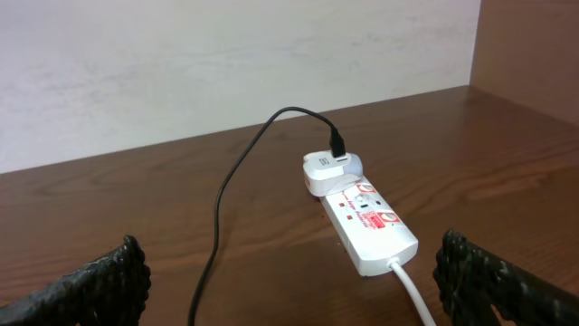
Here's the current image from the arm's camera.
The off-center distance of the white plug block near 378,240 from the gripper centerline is 3.4 inches to the right.
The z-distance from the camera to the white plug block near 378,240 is 11.1 inches.
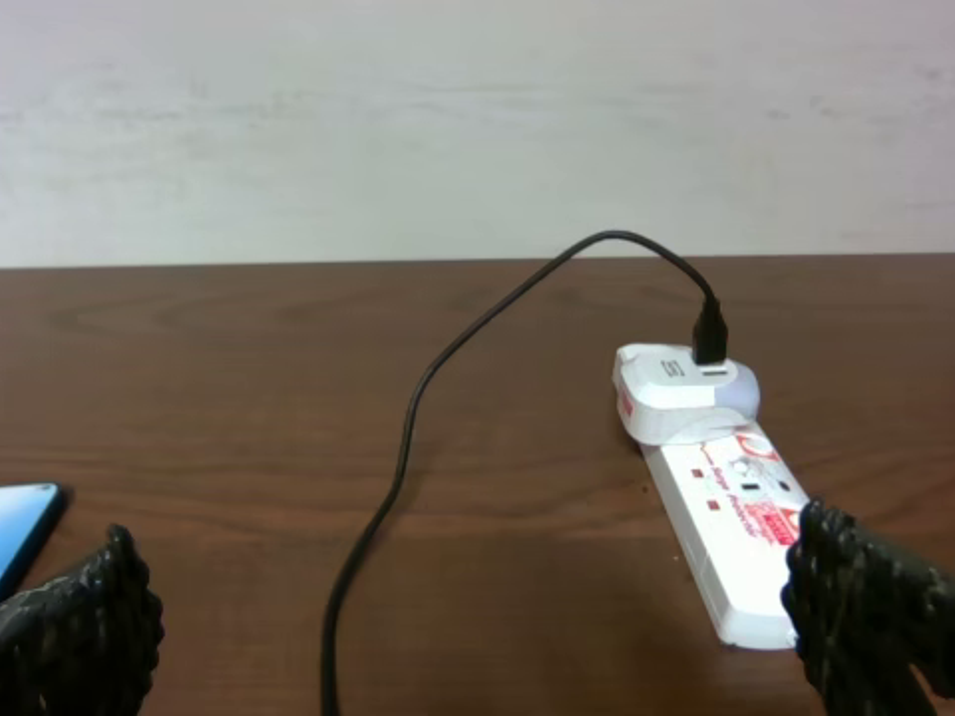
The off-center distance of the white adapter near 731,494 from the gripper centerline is 5.2 inches to the right.
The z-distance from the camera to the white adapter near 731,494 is 12.1 inches.
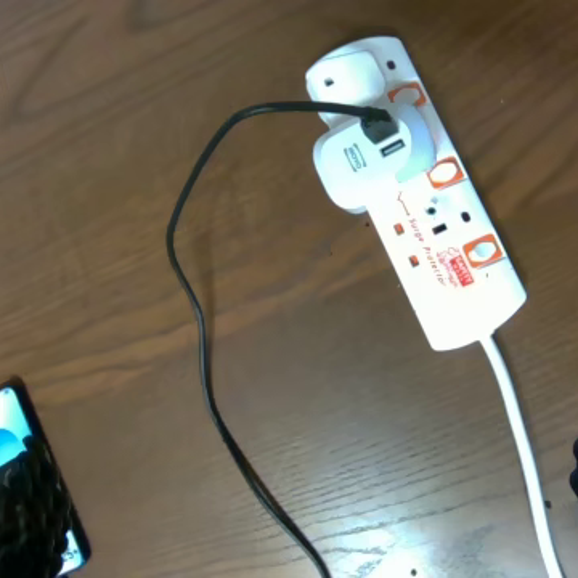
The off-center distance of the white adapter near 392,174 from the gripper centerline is 2.0 inches to the right.
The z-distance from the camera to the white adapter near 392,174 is 11.7 inches.
